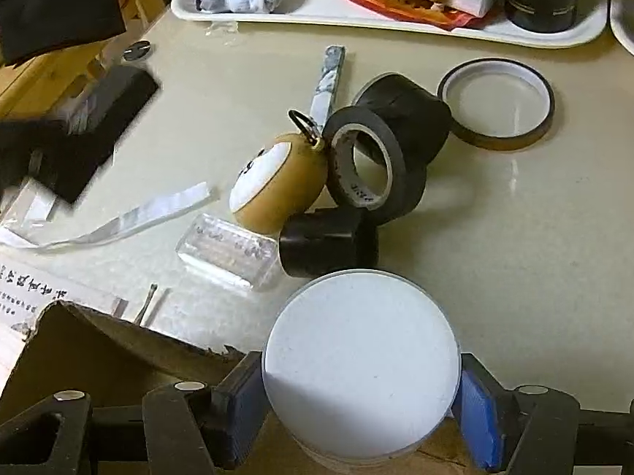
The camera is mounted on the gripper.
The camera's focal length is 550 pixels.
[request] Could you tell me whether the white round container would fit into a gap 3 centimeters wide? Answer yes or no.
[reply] no
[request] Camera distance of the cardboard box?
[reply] 28.1 centimeters
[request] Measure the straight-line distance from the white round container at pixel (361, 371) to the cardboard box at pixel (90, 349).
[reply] 22.1 centimeters
